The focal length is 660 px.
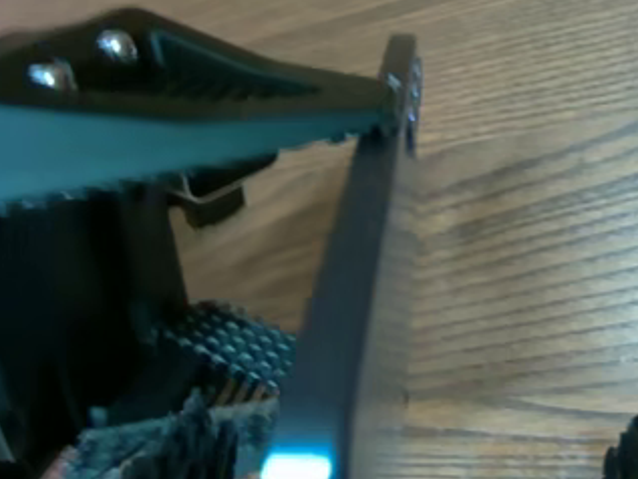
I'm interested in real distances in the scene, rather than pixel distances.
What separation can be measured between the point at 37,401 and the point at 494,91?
0.231 meters

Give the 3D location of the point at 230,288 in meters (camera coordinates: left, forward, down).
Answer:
(0.045, 0.364, 0.026)

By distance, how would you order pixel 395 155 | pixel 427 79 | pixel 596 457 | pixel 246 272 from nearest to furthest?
pixel 395 155, pixel 596 457, pixel 427 79, pixel 246 272

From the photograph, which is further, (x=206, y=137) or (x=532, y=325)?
(x=532, y=325)

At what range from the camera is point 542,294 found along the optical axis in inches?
10.73

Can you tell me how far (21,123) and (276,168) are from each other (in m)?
0.252

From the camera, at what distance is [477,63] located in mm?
314

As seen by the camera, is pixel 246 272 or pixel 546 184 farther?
pixel 246 272

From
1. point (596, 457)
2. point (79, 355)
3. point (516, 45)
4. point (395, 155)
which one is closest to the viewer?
point (395, 155)

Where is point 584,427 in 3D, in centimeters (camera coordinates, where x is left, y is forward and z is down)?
(-10.7, 25.2, 7.6)

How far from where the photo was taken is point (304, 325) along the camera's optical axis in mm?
80

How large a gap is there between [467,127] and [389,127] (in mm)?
197

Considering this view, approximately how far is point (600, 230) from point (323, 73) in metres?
0.180

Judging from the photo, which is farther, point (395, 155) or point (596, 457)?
point (596, 457)

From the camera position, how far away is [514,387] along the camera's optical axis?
10.67 inches

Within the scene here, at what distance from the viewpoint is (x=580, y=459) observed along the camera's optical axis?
0.250m

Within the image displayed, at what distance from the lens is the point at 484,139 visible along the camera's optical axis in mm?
303

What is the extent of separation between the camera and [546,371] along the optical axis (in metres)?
0.265

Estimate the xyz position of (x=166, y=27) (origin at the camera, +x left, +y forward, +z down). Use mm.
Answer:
(33, 149, -47)

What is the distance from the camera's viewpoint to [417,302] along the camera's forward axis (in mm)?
303

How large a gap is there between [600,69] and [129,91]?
0.723 feet

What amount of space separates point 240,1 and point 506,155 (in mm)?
210

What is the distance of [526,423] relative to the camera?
265 mm
